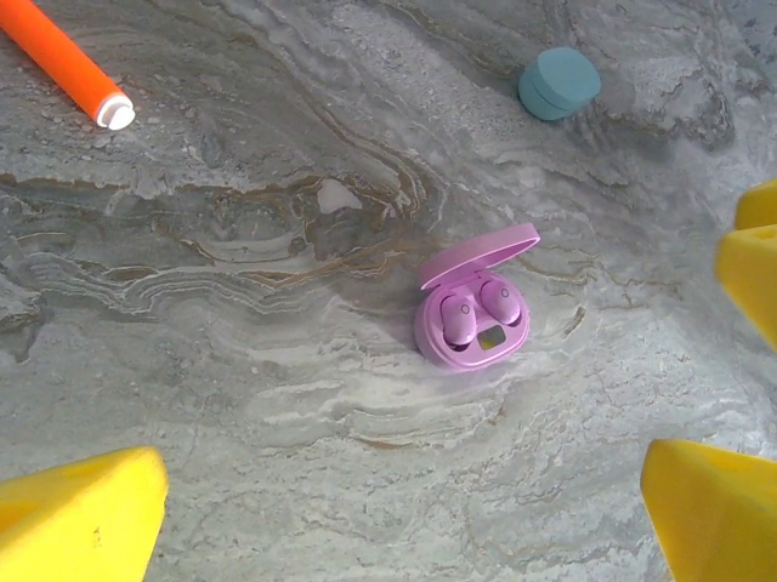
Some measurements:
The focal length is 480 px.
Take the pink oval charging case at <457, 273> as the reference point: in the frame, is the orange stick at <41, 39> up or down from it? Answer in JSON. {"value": "up"}
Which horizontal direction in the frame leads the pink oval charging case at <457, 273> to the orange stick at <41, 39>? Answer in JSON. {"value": "left"}
